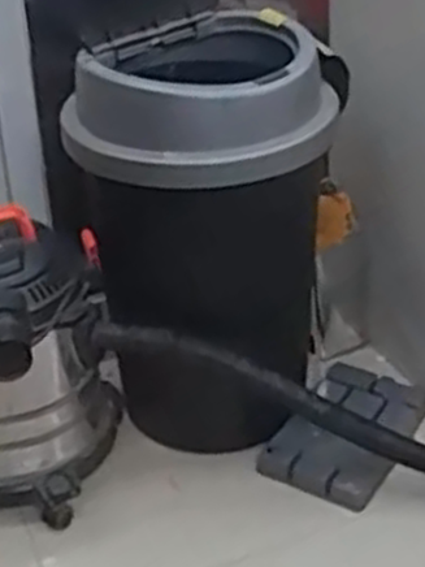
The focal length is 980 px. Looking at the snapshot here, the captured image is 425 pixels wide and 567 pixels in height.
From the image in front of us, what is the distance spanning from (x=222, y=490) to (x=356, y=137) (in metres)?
0.573

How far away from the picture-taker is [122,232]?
4.334ft

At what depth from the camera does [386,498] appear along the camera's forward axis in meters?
1.400

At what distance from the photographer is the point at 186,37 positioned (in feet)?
4.586

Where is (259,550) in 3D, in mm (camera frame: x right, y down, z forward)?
(63, 359, 1356)

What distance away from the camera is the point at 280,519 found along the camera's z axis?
1390 mm

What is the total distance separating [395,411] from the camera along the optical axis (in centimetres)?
155.5

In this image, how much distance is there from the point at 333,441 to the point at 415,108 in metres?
0.490

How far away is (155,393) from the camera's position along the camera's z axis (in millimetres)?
1535

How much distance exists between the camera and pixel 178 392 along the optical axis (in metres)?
1.526

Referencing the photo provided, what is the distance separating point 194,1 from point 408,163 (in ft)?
1.280

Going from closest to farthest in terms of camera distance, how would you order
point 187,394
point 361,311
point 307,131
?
point 307,131 < point 187,394 < point 361,311

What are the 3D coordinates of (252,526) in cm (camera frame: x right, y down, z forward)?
(5.5, 33.4, 138.5)

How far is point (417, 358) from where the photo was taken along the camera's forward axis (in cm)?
157.0

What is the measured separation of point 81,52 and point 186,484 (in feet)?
2.072

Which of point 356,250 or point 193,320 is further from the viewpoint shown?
point 356,250

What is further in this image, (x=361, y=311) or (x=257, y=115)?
(x=361, y=311)

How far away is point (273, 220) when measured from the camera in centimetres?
128.3

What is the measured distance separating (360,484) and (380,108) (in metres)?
0.545

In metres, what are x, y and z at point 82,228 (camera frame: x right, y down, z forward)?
(-0.177, -0.076, 1.335)

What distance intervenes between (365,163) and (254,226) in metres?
0.333

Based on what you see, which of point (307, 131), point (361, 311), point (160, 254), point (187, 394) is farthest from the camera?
point (361, 311)

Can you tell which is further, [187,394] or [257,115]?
[187,394]
